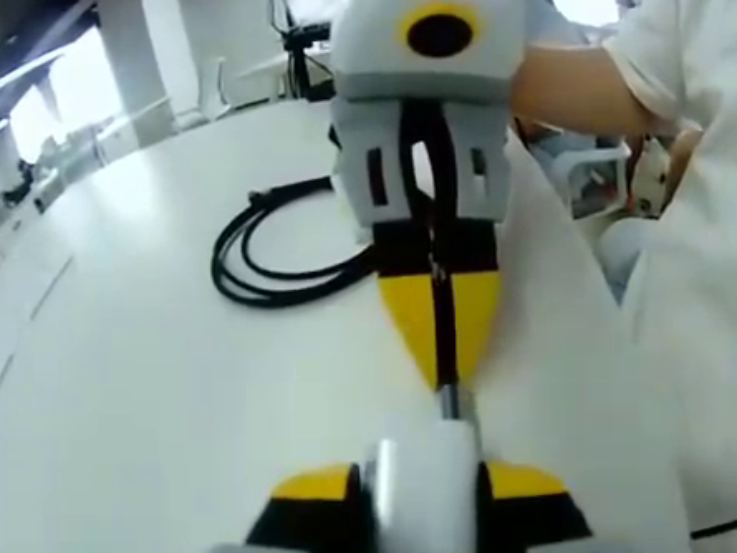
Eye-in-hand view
Query: Distance of point column 348, row 105 relative to point column 686, row 340?
A) 20.3 cm
B) 31.7 cm
Result: A
Query: For this image, determine the depth of point column 656, row 282.
A) 15.9 cm
B) 29.8 cm
Result: A
Query: How far apart, point to point, are point column 447, row 524 and point column 532, row 293?
A) 13.4 cm
B) 29.0 cm
C) 2.9 cm
D) 6.2 cm
Result: A
Query: Is point column 348, row 105 less than 9 cm away from where the picture was taken?
A) Yes
B) No
Result: B
Query: What's the z-distance of point column 532, row 293 from the camera?
A) 17.4 cm
B) 35.7 cm
Result: A
